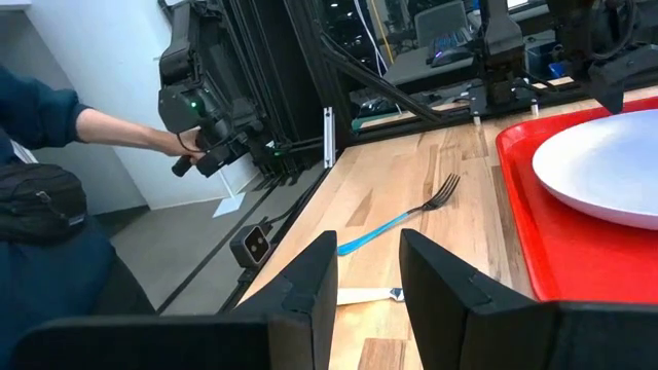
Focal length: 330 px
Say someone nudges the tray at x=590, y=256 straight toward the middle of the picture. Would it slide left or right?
Left
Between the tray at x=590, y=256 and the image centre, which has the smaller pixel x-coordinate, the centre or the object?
The centre
